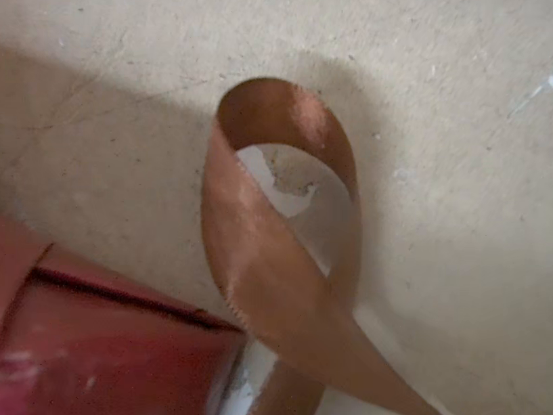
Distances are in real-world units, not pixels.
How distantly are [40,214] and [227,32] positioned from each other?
81mm

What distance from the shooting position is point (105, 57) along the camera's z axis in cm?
16.3

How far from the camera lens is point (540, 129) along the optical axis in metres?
0.11

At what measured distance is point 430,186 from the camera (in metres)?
0.12

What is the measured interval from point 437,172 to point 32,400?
0.330ft

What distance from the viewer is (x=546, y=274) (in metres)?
0.11

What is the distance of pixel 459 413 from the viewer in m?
0.10

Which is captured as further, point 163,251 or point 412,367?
point 163,251

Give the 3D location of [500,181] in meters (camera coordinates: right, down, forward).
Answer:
(0.059, -0.006, 0.114)

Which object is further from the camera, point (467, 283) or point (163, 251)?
point (163, 251)

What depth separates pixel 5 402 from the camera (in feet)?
0.21

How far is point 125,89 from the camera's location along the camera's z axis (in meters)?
0.16

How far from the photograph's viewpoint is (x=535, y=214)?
0.359 ft

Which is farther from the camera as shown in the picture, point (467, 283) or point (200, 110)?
point (200, 110)

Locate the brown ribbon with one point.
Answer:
(283, 247)

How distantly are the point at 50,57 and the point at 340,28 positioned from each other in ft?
0.33

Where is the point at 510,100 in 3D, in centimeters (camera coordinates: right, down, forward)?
(6.2, -2.6, 11.8)
